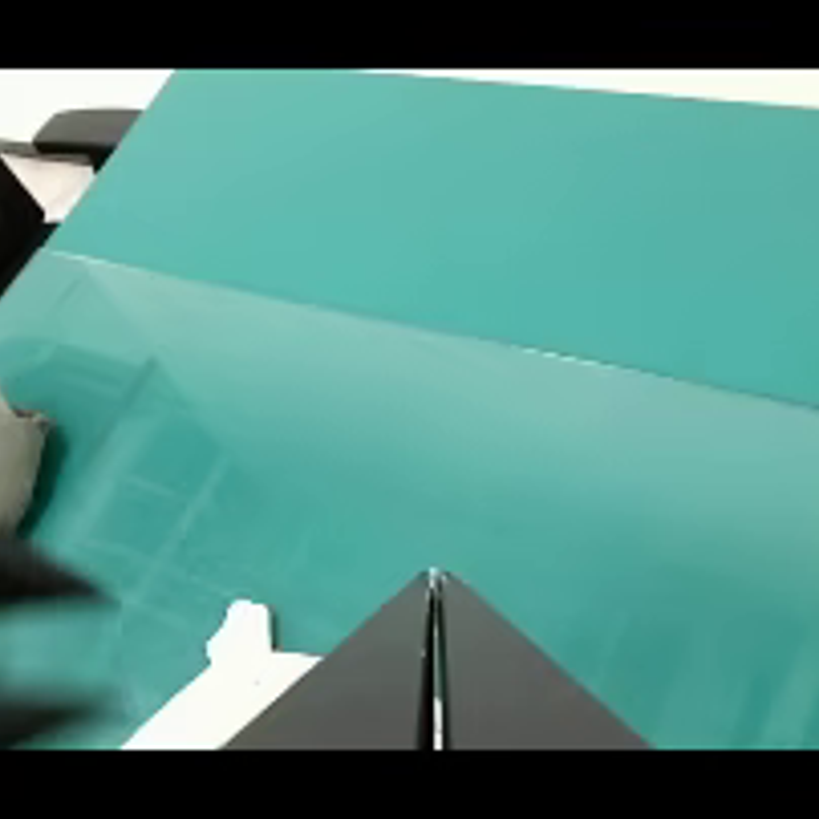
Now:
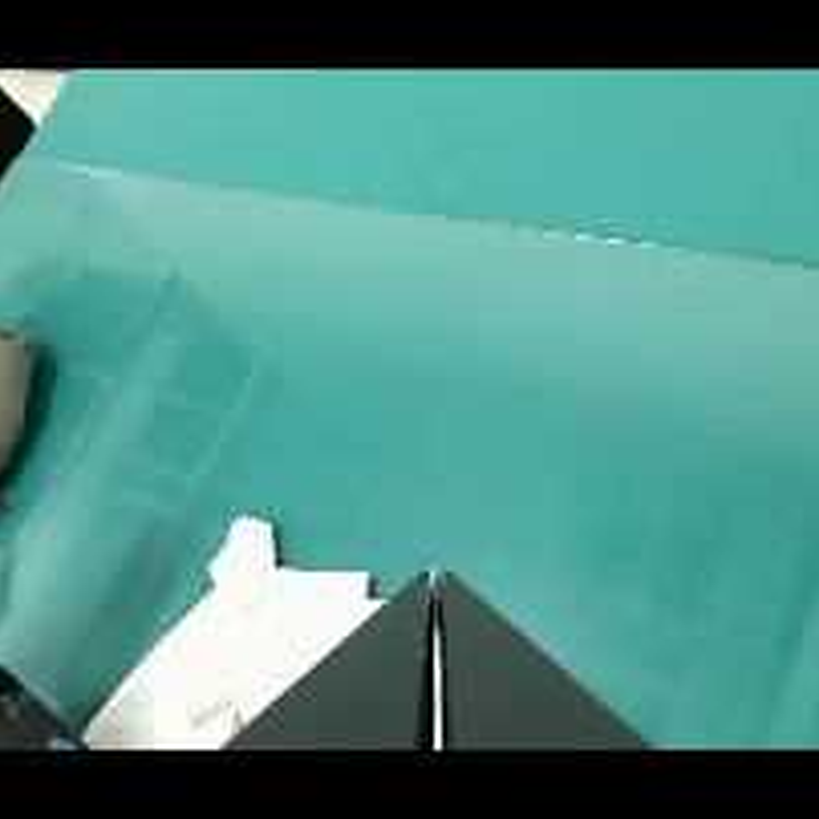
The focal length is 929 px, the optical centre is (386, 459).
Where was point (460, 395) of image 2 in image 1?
[453, 497]
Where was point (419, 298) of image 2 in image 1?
[418, 406]
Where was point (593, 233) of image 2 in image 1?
[580, 358]
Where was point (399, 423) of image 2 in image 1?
[395, 520]
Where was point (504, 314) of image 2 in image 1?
[497, 426]
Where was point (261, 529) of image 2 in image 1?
[259, 613]
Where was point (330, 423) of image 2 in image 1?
[329, 516]
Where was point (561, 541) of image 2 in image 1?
[544, 638]
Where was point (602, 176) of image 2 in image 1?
[588, 308]
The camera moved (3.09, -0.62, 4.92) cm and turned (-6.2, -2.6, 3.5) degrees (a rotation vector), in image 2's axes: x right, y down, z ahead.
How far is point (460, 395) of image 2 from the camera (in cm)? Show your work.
In image 1: (453, 497)
Lens distortion: small
Corrected for the turn = (453, 497) rotated by (6.2, 2.6, -3.5) degrees = (495, 391)
Disparity in x = 495 - 460 = 35 px
Pixels from centre = 495 - 386 = 109 px
Depth = (focal length * move right - pixels from centre * move ahead) / disparity = (929 * 3.09 - 109 * 4.92) / 35 = (2870.61 - 536.28) / 35 = 2334.33 / 35 = 66.7 cm
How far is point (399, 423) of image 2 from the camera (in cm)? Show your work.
In image 1: (395, 520)
Lens distortion: small
Corrected for the turn = (395, 520) rotated by (6.2, 2.6, -3.5) degrees = (438, 417)
Disparity in x = 438 - 399 = 39 px
Pixels from centre = 438 - 386 = 52 px
Depth = (focal length * move right - pixels from centre * move ahead) / disparity = (929 * 3.09 - 52 * 4.92) / 39 = (2870.61 - 255.84) / 39 = 2614.77 / 39 = 67.0 cm
